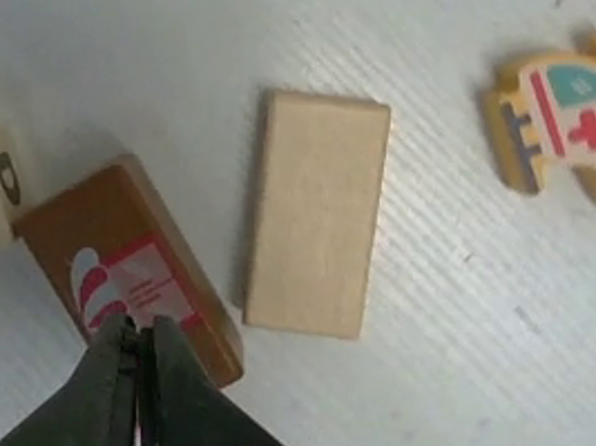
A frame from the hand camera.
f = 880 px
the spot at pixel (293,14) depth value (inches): 8.8
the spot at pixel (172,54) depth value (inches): 8.8
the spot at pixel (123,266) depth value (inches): 8.0
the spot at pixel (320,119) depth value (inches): 8.5
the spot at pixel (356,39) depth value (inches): 8.9
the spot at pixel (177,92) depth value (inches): 8.8
